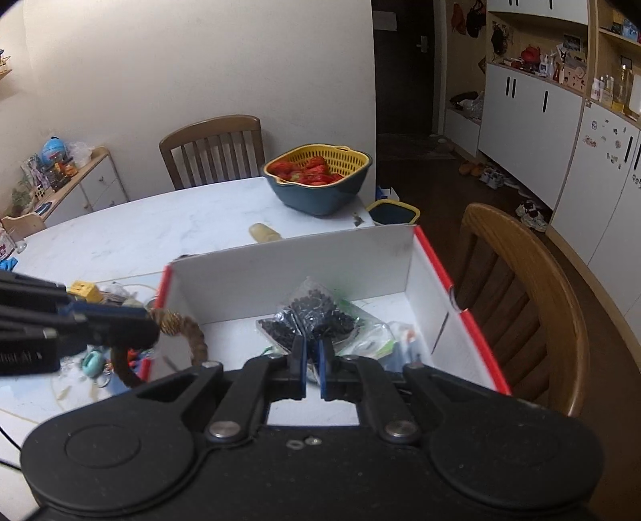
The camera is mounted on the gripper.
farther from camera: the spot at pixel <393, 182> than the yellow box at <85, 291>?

yes

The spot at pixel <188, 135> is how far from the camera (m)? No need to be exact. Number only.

1.10

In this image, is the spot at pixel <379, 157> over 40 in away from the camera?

yes

